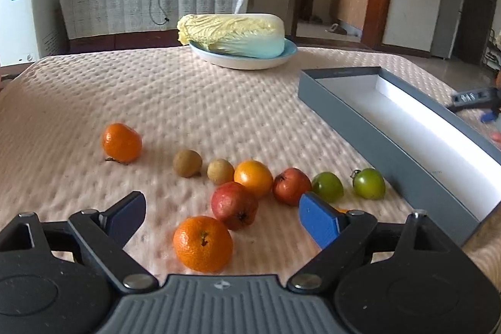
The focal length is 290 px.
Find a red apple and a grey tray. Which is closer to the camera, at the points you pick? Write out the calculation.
Red apple: at (233, 203), depth ~ 19.8 cm
Grey tray: at (437, 161), depth ~ 28.0 cm
Depths: 19.8 < 28.0
Answer: red apple
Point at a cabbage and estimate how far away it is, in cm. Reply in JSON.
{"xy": [252, 34], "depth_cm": 47.8}
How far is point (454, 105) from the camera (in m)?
0.355
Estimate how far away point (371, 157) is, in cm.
27.5
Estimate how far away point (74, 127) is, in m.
0.310
